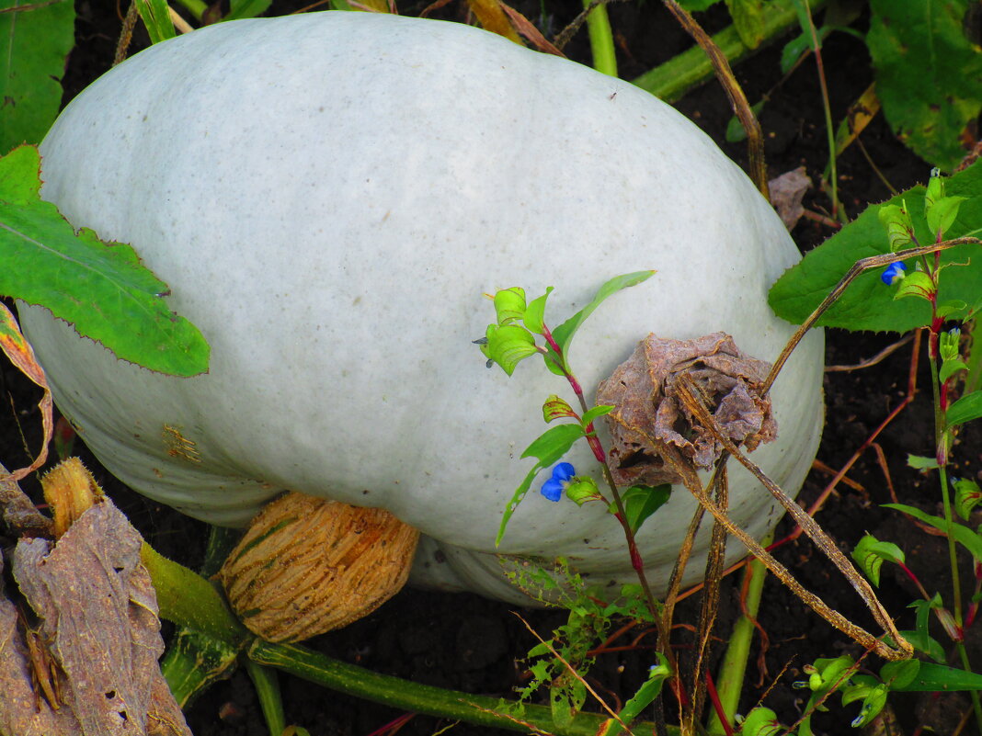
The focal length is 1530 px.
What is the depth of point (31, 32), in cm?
88.1
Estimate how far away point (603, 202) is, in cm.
65.3
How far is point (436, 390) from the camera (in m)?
0.653
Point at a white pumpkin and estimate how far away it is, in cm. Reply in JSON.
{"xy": [392, 277], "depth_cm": 63.7}
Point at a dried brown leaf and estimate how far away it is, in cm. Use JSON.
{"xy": [668, 415], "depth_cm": 63.6}
